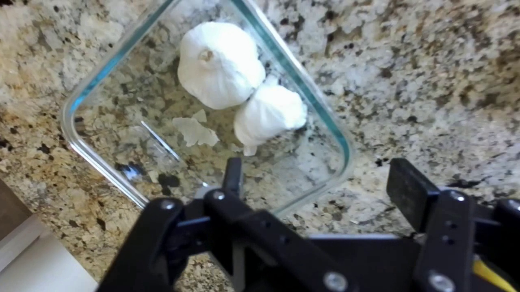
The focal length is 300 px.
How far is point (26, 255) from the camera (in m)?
1.430
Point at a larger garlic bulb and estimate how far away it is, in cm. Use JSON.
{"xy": [221, 65], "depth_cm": 19.5}
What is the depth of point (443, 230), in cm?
9.1
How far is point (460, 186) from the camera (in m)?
0.269
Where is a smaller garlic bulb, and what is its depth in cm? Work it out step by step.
Pixel: (270, 113)
Opposite edges: (234, 130), (298, 93)
Span in pixels = sqrt((298 - 234)^2 + (130 - 93)^2) = 74 px
True span ≈ 5.6 cm
Depth = focal length * true span / span in pixels = 300 * 5.6 / 74 = 22.7 cm
